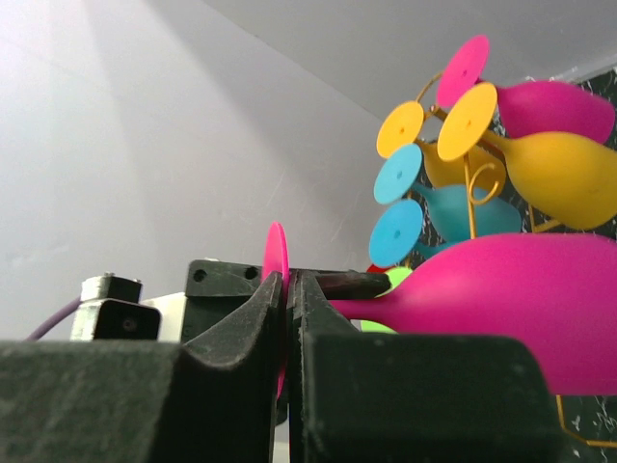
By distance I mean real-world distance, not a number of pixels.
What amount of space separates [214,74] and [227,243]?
0.381m

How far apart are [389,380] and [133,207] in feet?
2.680

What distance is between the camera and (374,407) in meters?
0.030

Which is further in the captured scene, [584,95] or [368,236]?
[368,236]

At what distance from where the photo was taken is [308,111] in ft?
3.105

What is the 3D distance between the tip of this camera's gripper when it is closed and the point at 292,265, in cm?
75.7

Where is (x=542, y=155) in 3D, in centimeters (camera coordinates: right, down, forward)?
(21.8, -7.4, 35.2)

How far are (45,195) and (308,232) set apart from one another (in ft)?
1.778

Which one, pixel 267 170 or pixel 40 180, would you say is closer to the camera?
pixel 40 180

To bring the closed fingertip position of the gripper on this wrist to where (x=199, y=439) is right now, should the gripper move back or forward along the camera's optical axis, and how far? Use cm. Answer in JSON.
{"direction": "back", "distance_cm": 10.6}

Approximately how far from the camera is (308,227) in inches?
36.53

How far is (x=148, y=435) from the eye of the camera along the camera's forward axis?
30 millimetres

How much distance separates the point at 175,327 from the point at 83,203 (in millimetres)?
628

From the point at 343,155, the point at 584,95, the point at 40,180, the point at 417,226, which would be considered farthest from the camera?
the point at 343,155

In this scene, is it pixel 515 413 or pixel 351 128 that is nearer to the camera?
pixel 515 413

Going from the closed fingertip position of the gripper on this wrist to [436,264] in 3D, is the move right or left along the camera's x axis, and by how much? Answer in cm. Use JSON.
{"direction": "right", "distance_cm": 6.8}

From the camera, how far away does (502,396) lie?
0.102 ft

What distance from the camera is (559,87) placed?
394 mm

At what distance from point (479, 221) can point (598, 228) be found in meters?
0.252

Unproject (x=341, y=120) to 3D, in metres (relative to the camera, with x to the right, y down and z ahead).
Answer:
(0.085, -0.300, 0.990)

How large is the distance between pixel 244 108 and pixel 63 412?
90.8cm

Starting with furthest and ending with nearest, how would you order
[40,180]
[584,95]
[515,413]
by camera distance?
[40,180] > [584,95] > [515,413]

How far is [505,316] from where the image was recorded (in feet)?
0.506

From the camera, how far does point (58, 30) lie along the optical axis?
0.722m

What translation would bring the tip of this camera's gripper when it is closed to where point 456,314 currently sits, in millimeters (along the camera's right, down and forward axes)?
(71, 17, 12)

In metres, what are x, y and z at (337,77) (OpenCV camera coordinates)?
(0.072, -0.394, 0.947)

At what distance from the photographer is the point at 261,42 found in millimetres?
905
